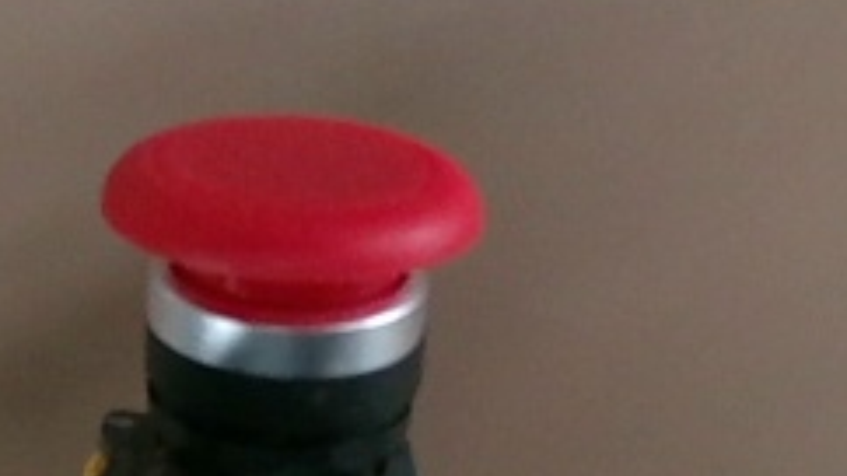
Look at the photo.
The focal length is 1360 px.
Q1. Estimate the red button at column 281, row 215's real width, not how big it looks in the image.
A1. Maybe 4 centimeters.

